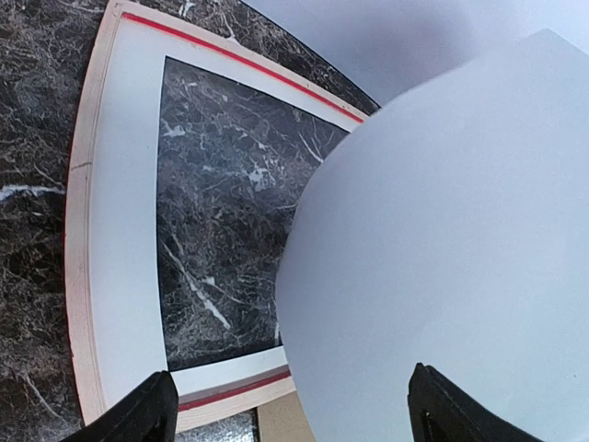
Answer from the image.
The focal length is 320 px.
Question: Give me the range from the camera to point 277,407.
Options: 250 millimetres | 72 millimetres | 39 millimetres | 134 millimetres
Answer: 250 millimetres

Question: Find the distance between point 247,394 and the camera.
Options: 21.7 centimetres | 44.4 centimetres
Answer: 21.7 centimetres

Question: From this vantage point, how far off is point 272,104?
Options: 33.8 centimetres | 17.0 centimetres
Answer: 33.8 centimetres

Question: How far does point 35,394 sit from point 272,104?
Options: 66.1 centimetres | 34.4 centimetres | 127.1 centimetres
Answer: 34.4 centimetres

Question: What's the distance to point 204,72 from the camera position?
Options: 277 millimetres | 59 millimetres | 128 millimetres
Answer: 277 millimetres

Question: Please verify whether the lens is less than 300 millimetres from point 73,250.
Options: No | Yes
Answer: Yes

